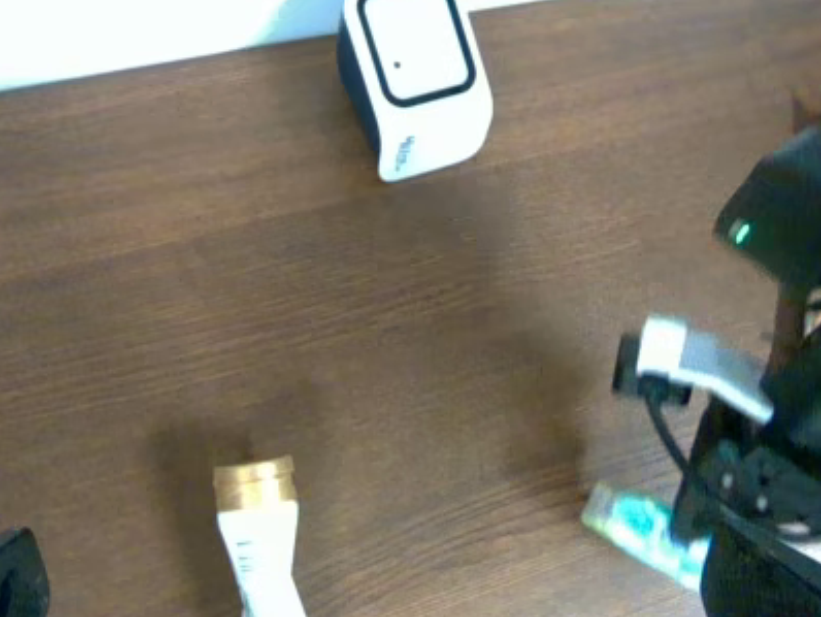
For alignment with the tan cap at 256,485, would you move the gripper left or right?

left

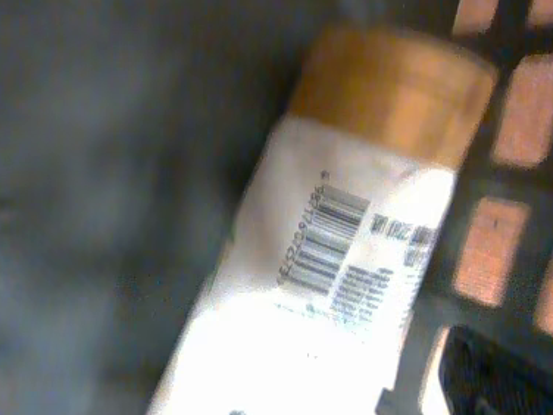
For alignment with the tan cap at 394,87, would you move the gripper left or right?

right

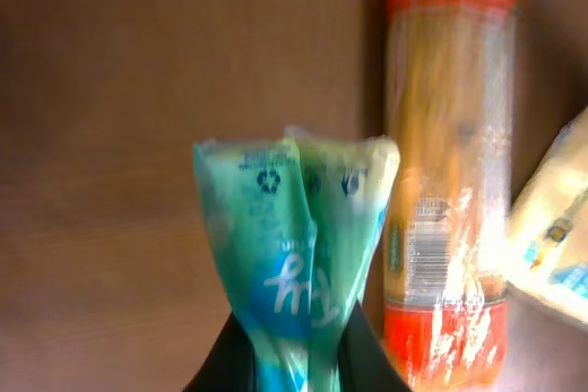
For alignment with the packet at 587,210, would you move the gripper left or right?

right

